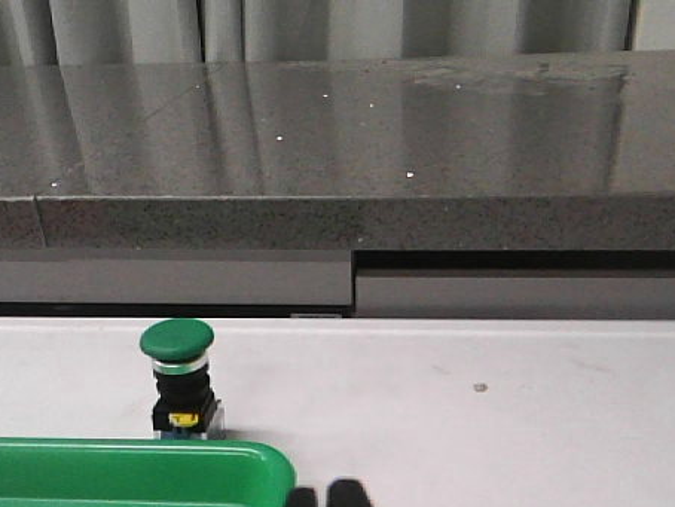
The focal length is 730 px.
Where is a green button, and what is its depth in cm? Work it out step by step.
Pixel: (171, 341)
Edges: (140, 340), (213, 340)
Span in pixels = 213 - 140 = 73 px
Actual span ≈ 3.7 cm
Depth = focal length × actual span / span in pixels = 730 × 3.7 / 73 = 37.0 cm
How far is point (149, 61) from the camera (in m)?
1.00
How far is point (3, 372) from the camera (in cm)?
50.5
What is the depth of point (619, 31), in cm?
96.6
